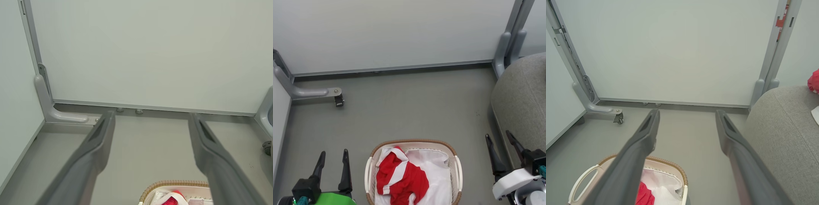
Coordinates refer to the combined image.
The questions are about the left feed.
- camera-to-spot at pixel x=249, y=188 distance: 6.0 cm
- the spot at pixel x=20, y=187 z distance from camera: 56.3 cm
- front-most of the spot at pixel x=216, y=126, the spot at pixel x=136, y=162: the spot at pixel x=136, y=162
